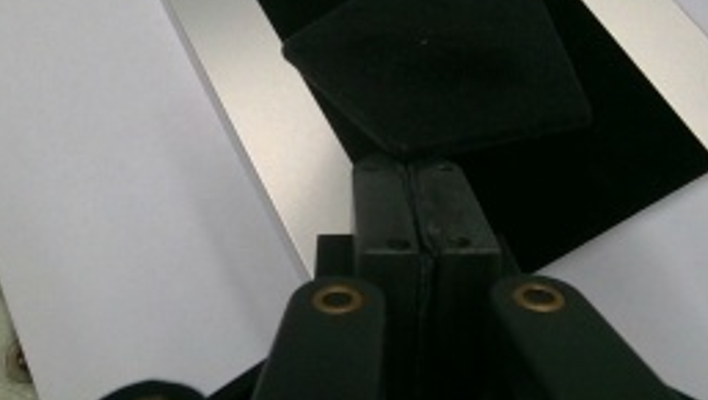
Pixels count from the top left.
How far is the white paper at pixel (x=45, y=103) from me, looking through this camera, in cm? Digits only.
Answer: 21.3
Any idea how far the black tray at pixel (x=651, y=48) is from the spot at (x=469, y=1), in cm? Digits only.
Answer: 6.5
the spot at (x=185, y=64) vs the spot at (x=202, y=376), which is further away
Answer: spot at (x=185, y=64)
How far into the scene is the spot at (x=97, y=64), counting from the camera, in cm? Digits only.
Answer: 21.6
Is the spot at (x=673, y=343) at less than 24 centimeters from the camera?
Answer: Yes.
